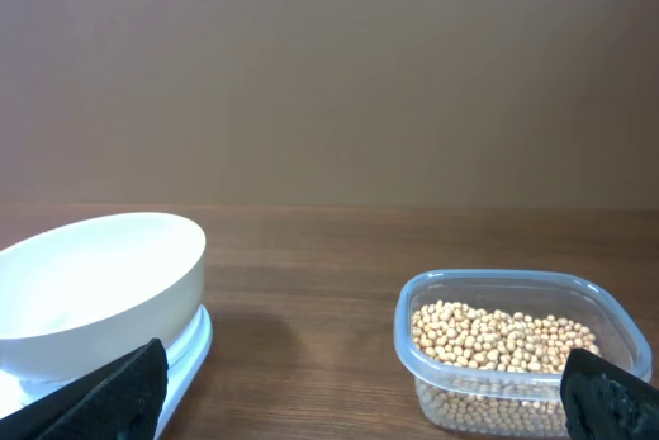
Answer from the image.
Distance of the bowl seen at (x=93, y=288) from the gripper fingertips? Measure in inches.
14.3 in
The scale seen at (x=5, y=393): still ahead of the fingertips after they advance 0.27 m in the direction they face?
no
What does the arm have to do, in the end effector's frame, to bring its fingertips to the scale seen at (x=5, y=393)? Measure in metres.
left: 0.265 m, down: 0.172 m and forward: 0.144 m
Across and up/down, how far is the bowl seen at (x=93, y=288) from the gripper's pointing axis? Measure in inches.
left: 9.6 in and down: 5.4 in
